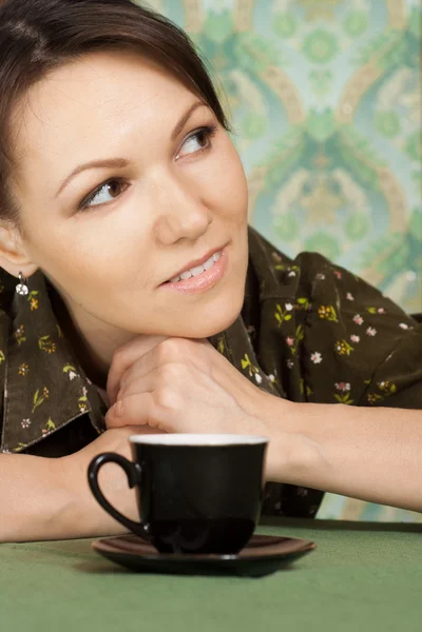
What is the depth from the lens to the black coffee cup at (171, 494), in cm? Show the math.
Edge pixels: (88, 484), (263, 484)
Real span across the view ≈ 10.6 cm
Apparent span = 263 - 88 = 175 px
Focal length ≈ 1800 px
Depth = focal length * real span / apparent span = 1800 * 10.6 / 175 = 109.0 cm
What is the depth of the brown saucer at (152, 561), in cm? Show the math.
Edge pixels: (92, 548), (314, 548)
Real span across the view ≈ 13.2 cm
Apparent span = 314 - 92 = 222 px
Depth = focal length * real span / apparent span = 1800 * 13.2 / 222 = 107.0 cm
